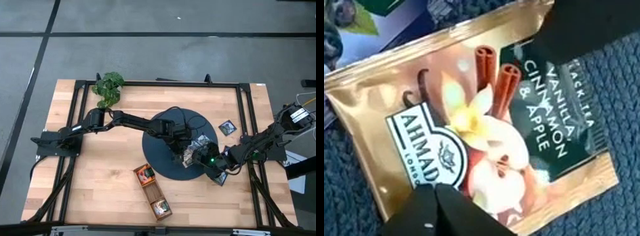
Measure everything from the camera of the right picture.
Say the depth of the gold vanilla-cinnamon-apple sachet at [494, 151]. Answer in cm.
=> It's about 11.7 cm away.
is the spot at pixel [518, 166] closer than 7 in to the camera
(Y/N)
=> Y
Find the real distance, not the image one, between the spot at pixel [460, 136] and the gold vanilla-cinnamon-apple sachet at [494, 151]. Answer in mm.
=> Approximately 11 mm.
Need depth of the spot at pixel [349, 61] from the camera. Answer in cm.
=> 10.3 cm, roughly.
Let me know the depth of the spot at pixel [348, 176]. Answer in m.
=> 0.100 m.
